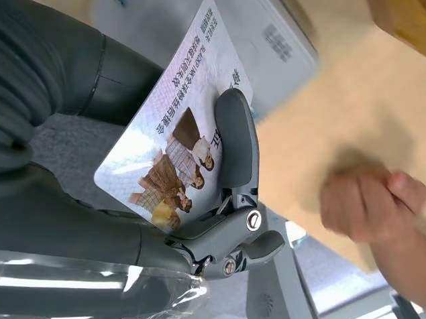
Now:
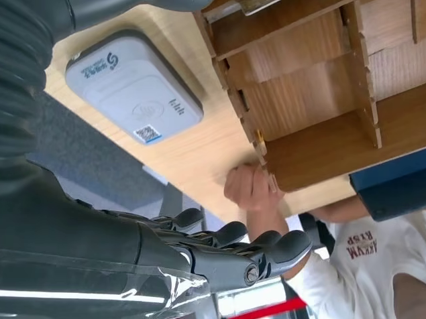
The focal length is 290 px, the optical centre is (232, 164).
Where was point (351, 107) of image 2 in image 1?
out of view
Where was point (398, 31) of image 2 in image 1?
out of view
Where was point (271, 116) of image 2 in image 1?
out of view
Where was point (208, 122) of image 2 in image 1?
[321, 89]
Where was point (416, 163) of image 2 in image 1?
out of view
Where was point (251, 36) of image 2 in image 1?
out of view
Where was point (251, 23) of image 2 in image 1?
out of view
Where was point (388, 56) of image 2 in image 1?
out of view
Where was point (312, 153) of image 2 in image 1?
out of view
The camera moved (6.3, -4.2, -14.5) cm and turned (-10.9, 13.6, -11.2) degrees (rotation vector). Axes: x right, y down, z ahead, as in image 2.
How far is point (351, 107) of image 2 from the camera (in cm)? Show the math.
Same point in image 1: out of view, so can't triangulate
Estimated depth ~ 27.7 cm
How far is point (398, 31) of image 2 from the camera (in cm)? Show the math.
Same point in image 1: out of view, so can't triangulate
Estimated depth ~ 22.5 cm
